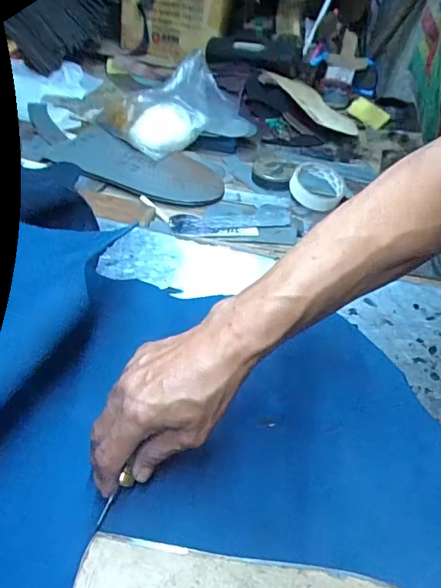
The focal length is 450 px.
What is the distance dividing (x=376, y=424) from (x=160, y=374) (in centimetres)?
22.6

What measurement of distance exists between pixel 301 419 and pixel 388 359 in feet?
0.395

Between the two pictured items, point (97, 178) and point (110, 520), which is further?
point (97, 178)

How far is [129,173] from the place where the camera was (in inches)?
28.15

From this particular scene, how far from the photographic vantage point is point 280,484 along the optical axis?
0.378 meters

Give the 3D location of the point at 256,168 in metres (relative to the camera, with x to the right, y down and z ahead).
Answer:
(0.060, -0.208, 0.743)

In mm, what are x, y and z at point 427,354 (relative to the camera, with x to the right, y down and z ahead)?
(220, 64, 477)

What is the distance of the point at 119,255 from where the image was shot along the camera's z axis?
0.566 metres

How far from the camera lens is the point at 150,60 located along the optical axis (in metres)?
1.100

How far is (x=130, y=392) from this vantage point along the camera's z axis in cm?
31.6

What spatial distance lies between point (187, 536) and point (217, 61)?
968 millimetres

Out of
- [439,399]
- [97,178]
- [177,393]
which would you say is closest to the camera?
[177,393]

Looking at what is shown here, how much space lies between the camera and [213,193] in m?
0.713

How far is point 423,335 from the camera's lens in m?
0.494

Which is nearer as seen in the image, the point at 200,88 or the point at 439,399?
the point at 439,399

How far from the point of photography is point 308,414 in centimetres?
42.5

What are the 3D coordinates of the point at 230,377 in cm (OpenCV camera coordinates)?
(0.7, 5.8, 31.0)

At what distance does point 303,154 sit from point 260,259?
382 mm

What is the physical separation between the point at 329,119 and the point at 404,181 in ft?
2.188

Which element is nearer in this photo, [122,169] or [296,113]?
[122,169]

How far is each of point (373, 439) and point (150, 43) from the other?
1040 millimetres

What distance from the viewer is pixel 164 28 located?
1.050 meters

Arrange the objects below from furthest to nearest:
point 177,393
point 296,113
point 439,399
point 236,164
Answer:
1. point 296,113
2. point 236,164
3. point 439,399
4. point 177,393
